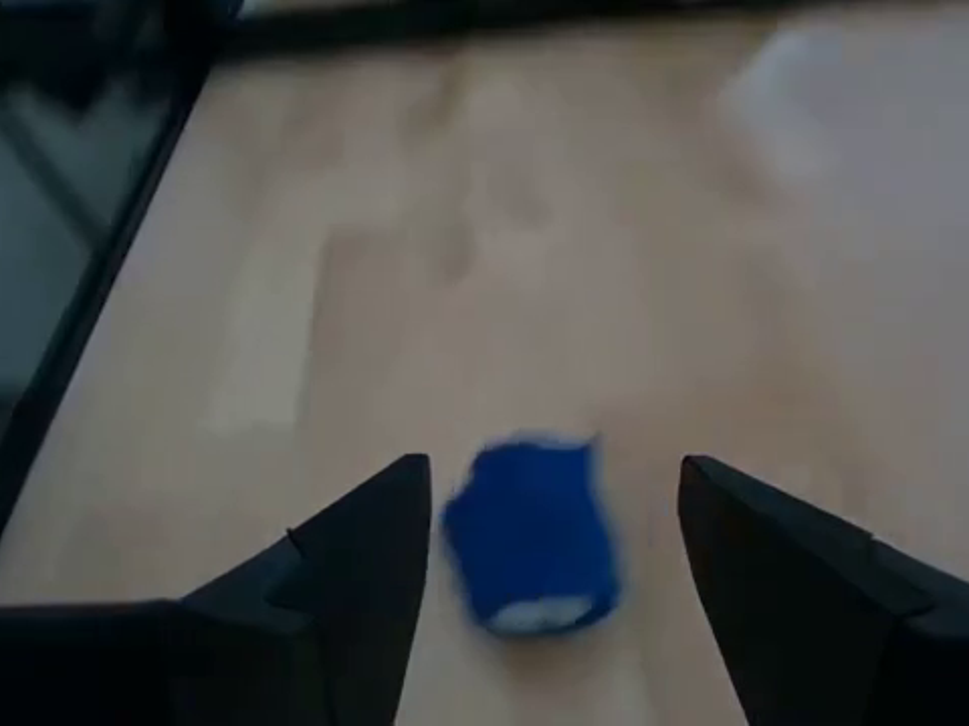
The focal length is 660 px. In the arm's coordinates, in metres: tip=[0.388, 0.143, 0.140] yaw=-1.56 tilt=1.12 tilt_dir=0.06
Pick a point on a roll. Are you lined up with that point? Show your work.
Roll: at (531, 529)
Where the gripper would land if lowered straight down: (566, 718)
Gap right in the image ≈ -0.007 m
Gap up in the image ≈ 0.044 m
Image right, in the arm's axes = (cos(yaw), sin(yaw)) = (cos(-1.56), sin(-1.56)) = (0.011, -1.000)
Image up, in the arm's axes = (-sin(yaw), cos(yaw)) = (1.000, 0.011)
Move = gap right × image right + gap up × image up = -0.007 × (0.011, -1.000) + 0.044 × (1.000, 0.011) = (0.044, 0.007) m
Target = tip + move = (0.388, 0.143) + (0.044, 0.007) = (0.432, 0.150) m
Length of the move = √(0.044² + 0.007²) = 0.045 m
Lined up (within 0.02 m)? 0.045 ≥ 0.02, so no
